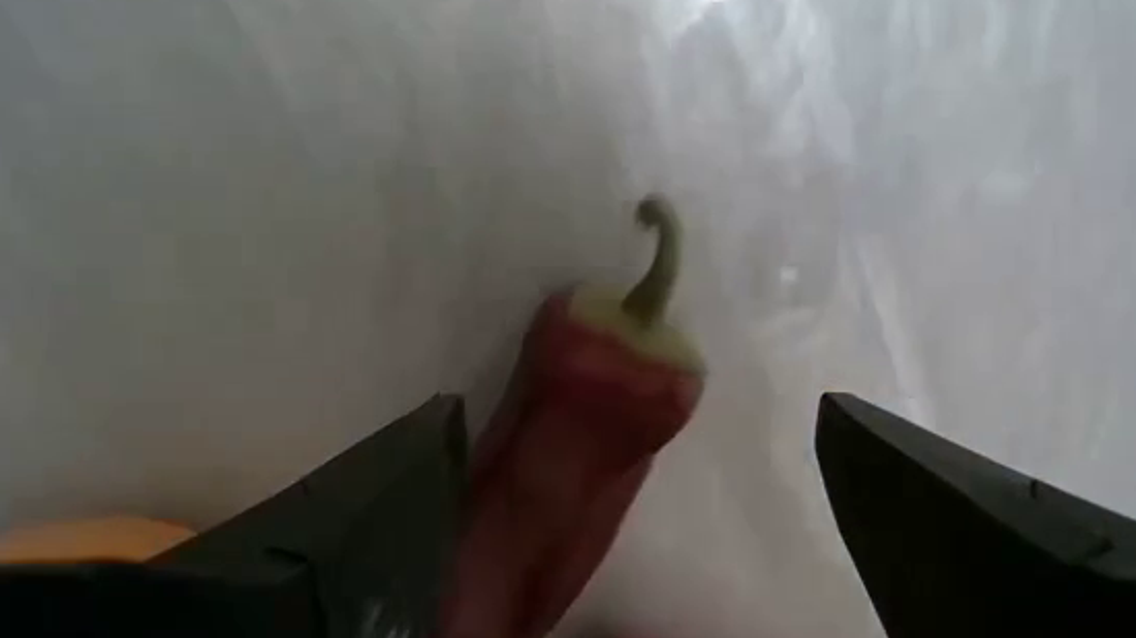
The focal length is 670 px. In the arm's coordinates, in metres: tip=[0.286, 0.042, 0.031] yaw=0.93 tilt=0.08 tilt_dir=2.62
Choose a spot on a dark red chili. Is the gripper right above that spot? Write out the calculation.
Dark red chili: at (571, 442)
Where the gripper would land: (644, 411)
Gap right in the image ~ -0.012 m
Gap up in the image ~ -0.005 m
Image right, in the arm's axes = (cos(yaw), sin(yaw)) = (cos(0.93), sin(0.93)) = (0.598, 0.802)
Image up, in the arm's axes = (-sin(yaw), cos(yaw)) = (-0.802, 0.598)
Move = gap right * image right + gap up * image up = -0.012 * (0.598, 0.802) + (-0.005) * (-0.802, 0.598) = (-0.003, -0.013) m
New position = tip + move = (0.286, 0.042) + (-0.003, -0.013) = (0.283, 0.029) m
Length of the move = sqrt((-0.003)**2 + (-0.013)**2) = 0.013 m
Lined up (within 0.02 m)? 0.013 < 0.02, so yes
